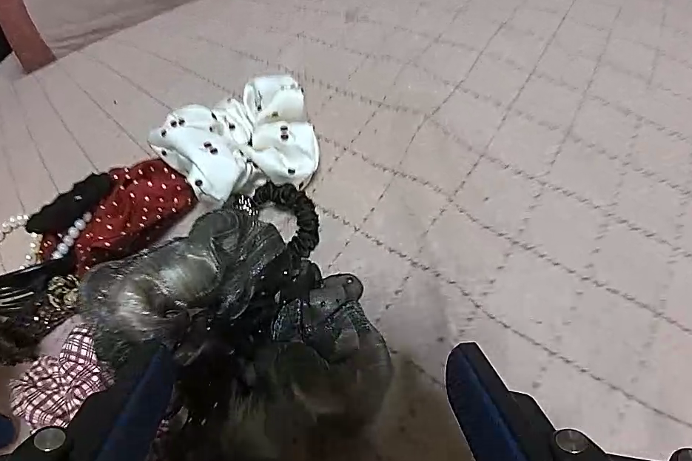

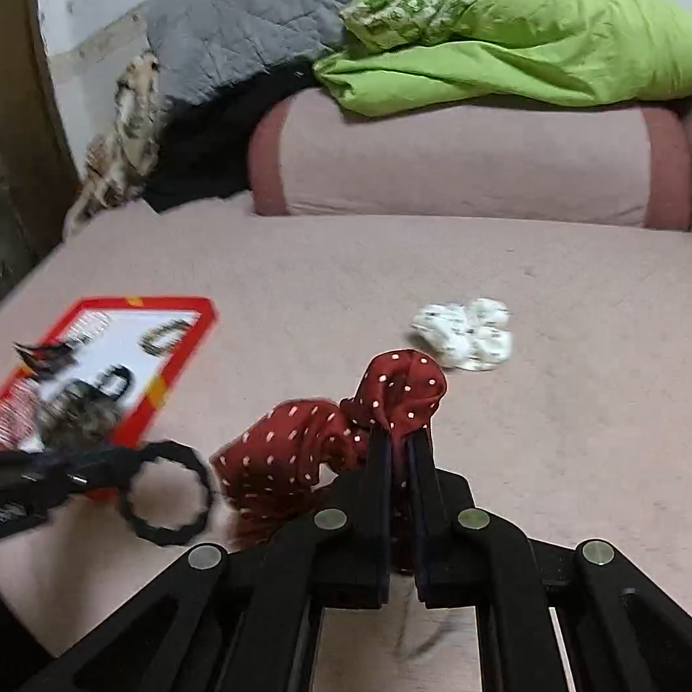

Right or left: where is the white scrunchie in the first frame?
left
